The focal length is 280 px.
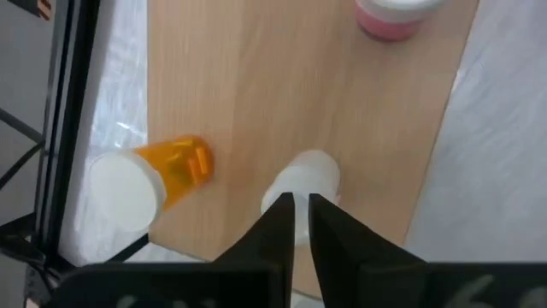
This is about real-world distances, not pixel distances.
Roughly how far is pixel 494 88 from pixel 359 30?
103 mm

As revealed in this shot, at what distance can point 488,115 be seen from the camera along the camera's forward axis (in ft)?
0.602

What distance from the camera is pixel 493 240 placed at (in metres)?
0.201

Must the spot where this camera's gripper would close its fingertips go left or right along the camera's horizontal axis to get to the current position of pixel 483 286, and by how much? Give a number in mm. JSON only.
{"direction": "right", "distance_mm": 17}

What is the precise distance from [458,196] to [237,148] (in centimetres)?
16.5

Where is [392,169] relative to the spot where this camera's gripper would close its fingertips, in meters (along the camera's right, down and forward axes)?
(0.060, -0.011, 0.057)

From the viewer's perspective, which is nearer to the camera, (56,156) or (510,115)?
(510,115)

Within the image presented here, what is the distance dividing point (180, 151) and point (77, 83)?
0.583 ft

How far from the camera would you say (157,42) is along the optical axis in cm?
19.1

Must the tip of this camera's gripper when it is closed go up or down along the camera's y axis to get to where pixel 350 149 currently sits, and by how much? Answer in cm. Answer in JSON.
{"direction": "up", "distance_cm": 2.4}

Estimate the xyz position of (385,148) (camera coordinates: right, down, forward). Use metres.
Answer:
(0.065, -0.005, 0.165)

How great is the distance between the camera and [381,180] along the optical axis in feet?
0.557

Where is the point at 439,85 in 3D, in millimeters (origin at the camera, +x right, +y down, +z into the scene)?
(89, -38, 149)

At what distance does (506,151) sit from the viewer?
18.6cm

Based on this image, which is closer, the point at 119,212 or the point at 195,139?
the point at 119,212

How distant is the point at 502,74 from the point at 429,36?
0.073 meters

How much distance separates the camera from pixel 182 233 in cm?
22.6

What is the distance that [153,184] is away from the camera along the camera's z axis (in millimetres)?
139

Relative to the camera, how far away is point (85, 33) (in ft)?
0.835

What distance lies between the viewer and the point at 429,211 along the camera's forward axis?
0.688 feet

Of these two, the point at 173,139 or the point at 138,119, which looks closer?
the point at 173,139

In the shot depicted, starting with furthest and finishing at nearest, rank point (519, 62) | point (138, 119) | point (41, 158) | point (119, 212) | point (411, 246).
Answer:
point (41, 158)
point (138, 119)
point (411, 246)
point (519, 62)
point (119, 212)

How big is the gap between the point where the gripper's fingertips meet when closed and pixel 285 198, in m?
0.014

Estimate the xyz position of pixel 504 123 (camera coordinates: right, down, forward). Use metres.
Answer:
(0.152, -0.022, 0.182)

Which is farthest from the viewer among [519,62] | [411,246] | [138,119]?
[138,119]

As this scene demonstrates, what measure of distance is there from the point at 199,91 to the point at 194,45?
0.099ft

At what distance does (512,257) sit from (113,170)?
271 mm
